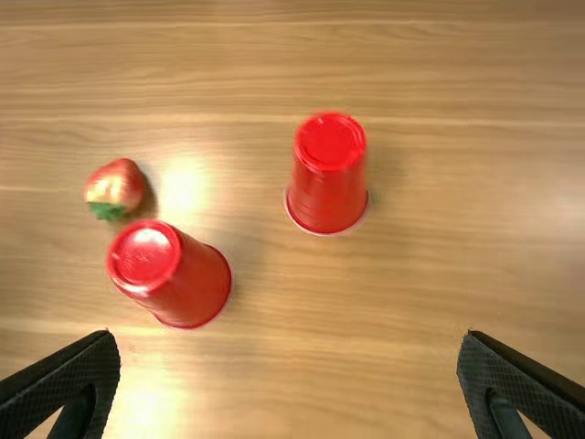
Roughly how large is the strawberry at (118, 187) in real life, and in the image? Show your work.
True size ≈ 6.5 cm
Opposite edges: (89, 203), (142, 175)
Size in the image = √((142 − 89)² + (203 − 175)²) = 60 px
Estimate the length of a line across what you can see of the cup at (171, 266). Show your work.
True size ≈ 7.2 cm
Opposite edges: (149, 310), (188, 235)
Size in the image = √((188 − 149)² + (310 − 235)²) = 85 px
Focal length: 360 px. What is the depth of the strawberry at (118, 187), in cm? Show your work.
Distance = focal length × true size ÷ size in the image = 360 × 6.5 ÷ 60 = 39.0 cm
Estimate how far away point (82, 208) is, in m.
0.434
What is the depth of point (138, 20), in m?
0.548
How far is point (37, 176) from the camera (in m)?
0.456
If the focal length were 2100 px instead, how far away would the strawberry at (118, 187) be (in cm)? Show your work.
Distance = focal length × true size ÷ size in the image = 2100 × 6.5 ÷ 60 = 227.5 cm
